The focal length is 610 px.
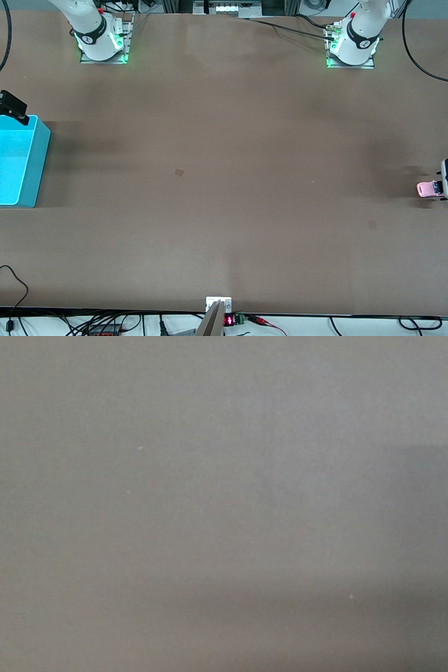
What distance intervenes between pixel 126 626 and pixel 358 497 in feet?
0.819

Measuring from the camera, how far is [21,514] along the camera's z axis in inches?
23.78

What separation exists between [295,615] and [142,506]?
17.4 centimetres

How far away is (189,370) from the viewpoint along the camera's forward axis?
1.880 feet

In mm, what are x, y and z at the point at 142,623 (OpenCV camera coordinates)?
(-76, 113, 586)

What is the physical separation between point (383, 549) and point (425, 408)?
132 millimetres

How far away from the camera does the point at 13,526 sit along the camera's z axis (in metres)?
0.605

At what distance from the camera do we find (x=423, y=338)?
1.758 feet

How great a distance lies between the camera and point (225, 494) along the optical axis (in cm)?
57.0

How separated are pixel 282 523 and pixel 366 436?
0.359 ft

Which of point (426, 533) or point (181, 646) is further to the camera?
point (181, 646)

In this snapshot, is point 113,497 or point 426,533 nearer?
point 426,533

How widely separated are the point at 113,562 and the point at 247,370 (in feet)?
0.708

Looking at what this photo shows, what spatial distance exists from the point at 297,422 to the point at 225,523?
0.113 m

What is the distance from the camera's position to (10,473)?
0.605 metres

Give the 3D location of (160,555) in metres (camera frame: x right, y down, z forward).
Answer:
(-0.057, 0.049, 0.582)

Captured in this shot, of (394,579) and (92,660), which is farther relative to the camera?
(92,660)

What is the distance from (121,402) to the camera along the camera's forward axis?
585 mm

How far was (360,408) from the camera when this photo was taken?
0.547 meters

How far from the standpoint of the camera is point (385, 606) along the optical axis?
54.6cm

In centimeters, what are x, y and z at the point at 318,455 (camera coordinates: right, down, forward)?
(8.7, -4.3, 55.4)
